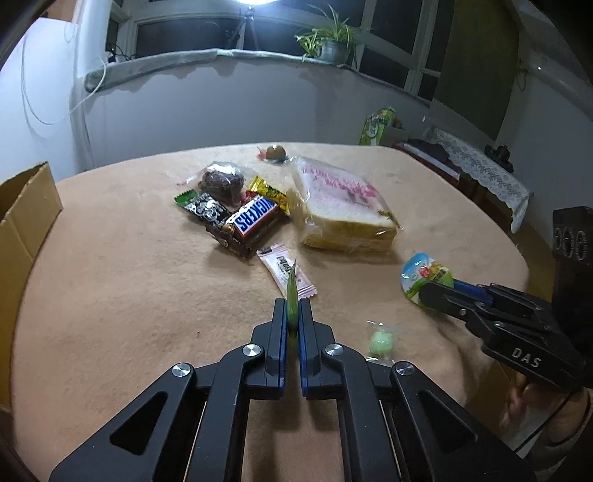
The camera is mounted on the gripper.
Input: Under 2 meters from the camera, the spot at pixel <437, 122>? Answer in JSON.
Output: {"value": true}
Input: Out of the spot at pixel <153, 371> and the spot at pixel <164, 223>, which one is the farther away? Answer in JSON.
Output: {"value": "spot at pixel <164, 223>"}
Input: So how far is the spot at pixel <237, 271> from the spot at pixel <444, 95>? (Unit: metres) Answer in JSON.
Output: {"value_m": 1.377}
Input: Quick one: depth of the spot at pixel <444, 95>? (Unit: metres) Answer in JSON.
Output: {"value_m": 0.824}
